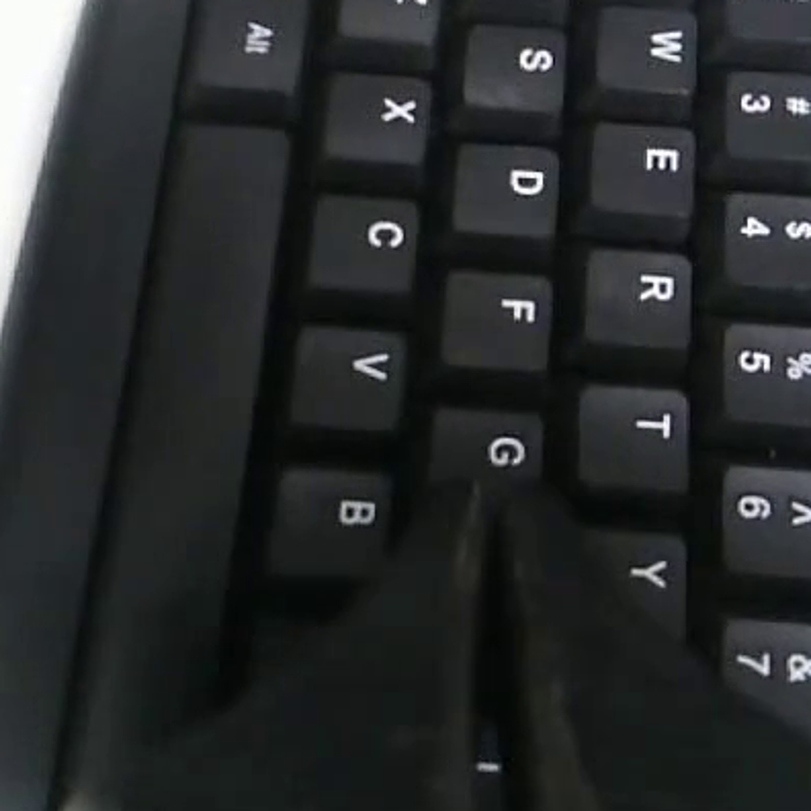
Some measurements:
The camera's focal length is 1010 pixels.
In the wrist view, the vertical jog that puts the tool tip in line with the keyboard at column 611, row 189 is 41 millimeters up.
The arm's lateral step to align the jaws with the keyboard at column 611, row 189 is 17 millimeters to the right.
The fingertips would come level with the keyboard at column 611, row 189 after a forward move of 39 millimeters.
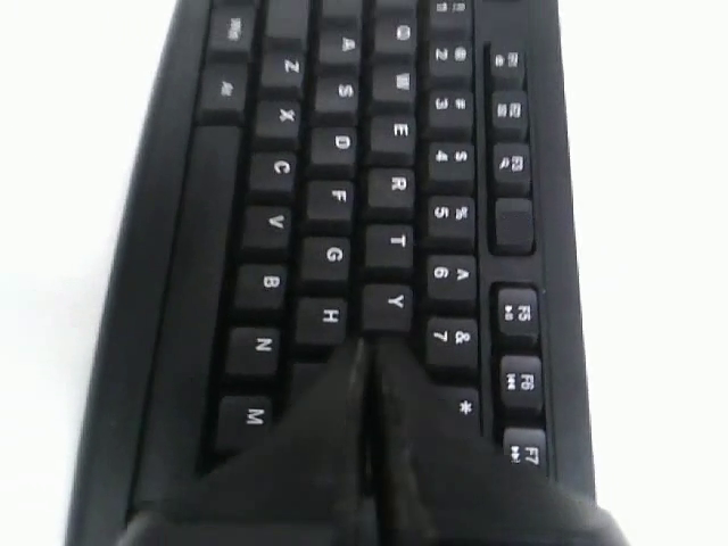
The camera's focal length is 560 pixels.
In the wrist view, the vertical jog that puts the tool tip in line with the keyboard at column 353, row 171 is 34 millimeters up.
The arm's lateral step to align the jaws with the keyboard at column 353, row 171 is 4 millimeters to the left.
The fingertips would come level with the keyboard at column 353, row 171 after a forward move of 77 millimeters.
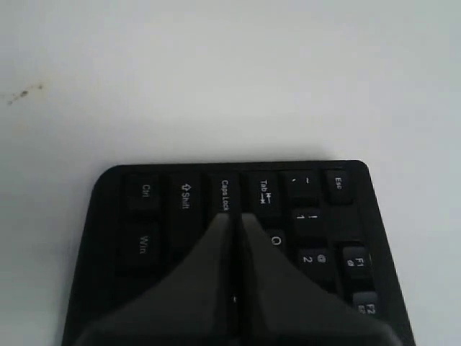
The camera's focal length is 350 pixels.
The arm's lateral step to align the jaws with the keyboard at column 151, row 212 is 37 millimeters to the left.
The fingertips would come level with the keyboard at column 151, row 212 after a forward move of 44 millimeters.
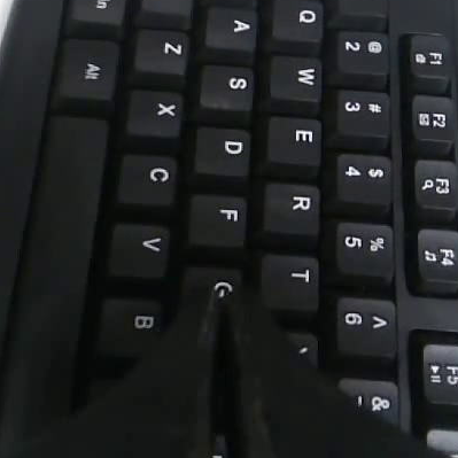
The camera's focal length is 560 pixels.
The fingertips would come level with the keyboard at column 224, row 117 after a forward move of 52 millimeters.
